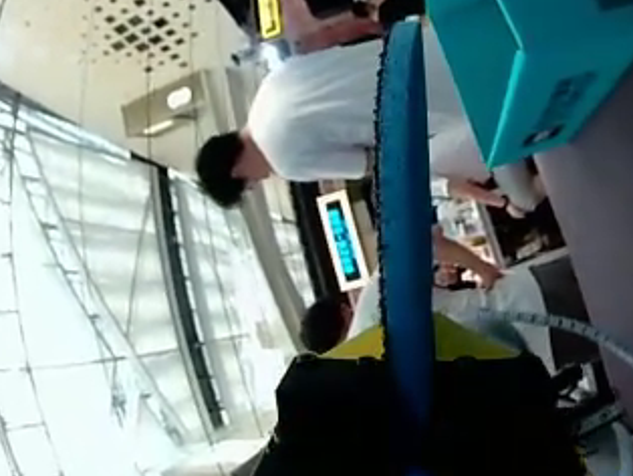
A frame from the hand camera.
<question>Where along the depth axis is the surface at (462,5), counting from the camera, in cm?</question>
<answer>About 61.1 cm</answer>
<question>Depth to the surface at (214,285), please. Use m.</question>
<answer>About 7.014 m</answer>
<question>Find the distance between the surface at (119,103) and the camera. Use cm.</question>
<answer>About 631.2 cm</answer>
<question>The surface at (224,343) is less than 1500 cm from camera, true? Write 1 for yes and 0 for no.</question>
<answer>1</answer>
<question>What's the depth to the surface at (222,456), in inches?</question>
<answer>About 208.6 in</answer>
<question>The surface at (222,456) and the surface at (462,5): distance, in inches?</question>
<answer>About 238.5 in</answer>
